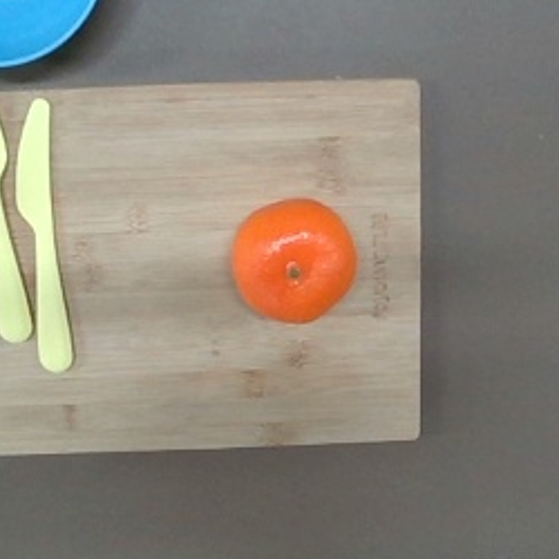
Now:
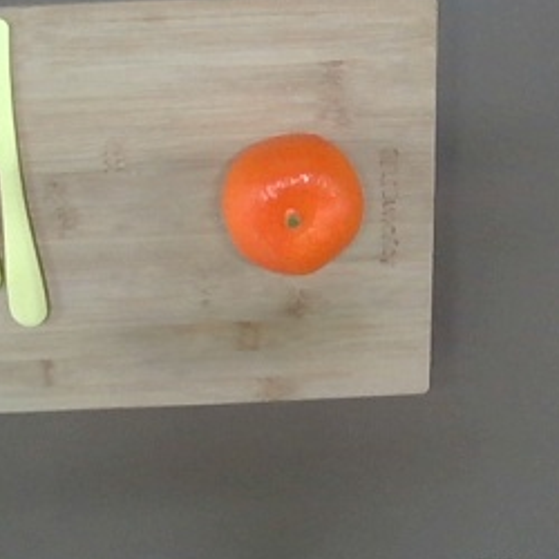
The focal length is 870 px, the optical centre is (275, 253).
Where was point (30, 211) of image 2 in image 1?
[61, 267]
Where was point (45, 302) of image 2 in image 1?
[71, 351]
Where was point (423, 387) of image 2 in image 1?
[414, 434]
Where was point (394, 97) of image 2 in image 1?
[383, 168]
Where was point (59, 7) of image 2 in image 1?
[93, 90]
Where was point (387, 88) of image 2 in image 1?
[378, 161]
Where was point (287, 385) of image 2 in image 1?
[289, 431]
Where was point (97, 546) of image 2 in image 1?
out of view
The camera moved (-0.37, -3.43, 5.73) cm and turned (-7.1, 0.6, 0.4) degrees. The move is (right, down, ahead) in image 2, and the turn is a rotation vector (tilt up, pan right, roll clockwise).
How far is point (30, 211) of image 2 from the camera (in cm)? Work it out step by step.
In image 1: (61, 267)
Lens distortion: small
Without the rotation = (61, 267) rotated by (7.1, -0.6, -0.4) degrees = (50, 160)
Parallax in y = 160 - 211 = -51 px
Pixels from centre = 160 - 253 = -93 px
Depth = (focal length * move down - pixels from centre * move ahead) / parallax = (870 * (-3.43) - (-93) * 5.73) / (-51) = (-2984.1 - (-532.89)) / (-51) = -2451.21 / (-51) = 48.1 cm
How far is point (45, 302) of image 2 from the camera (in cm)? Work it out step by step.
In image 1: (71, 351)
Lens distortion: small
Without the rotation = (71, 351) rotated by (7.1, -0.6, -0.4) degrees = (63, 244)
Parallax in y = 244 - 302 = -58 px
Pixels from centre = 244 - 253 = -9 px
Depth = (focal length * move down - pixels from centre * move ahead) / parallax = (870 * (-3.43) - (-9) * 5.73) / (-58) = (-2984.1 - (-51.57)) / (-58) = -2932.53 / (-58) = 50.6 cm
